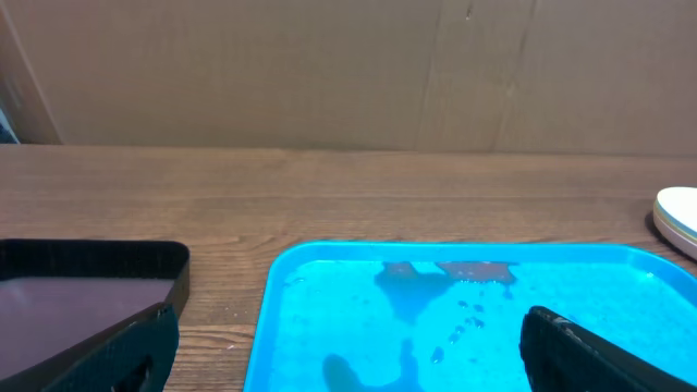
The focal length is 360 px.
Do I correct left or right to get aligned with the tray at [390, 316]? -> right
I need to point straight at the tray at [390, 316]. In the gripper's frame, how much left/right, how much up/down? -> 0.036 metres right; 0.152 metres down
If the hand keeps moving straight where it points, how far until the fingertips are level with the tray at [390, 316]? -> 0.156 metres
